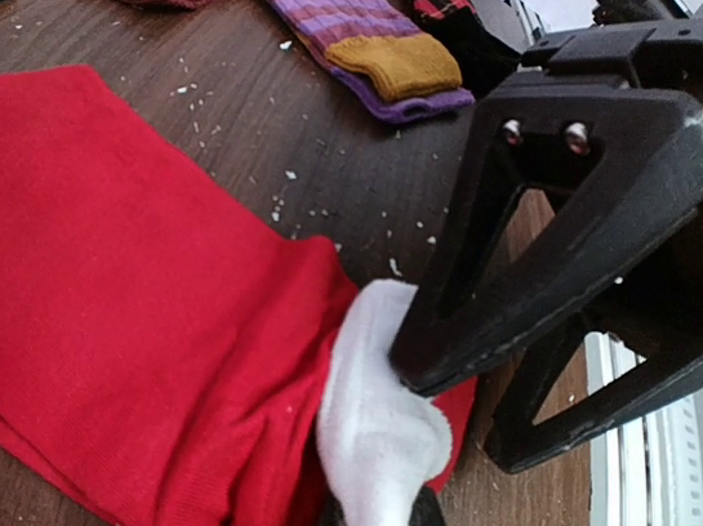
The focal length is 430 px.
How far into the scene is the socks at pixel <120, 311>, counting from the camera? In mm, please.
~89mm.

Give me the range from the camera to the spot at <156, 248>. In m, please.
~0.101m.

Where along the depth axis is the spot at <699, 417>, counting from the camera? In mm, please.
~219mm.

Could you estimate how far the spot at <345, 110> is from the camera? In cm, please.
~17.2cm.

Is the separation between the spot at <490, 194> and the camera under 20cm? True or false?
True.

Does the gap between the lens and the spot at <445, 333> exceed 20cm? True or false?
False.

